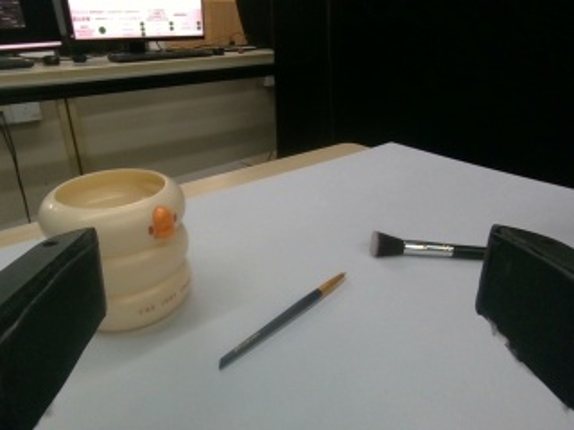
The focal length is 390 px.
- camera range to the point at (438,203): 50.5 cm
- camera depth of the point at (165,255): 27.6 cm
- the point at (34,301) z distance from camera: 6.1 cm
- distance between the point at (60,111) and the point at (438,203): 131.8 cm
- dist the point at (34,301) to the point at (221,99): 180.2 cm
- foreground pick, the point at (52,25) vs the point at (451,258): the point at (451,258)
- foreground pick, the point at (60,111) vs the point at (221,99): the point at (60,111)
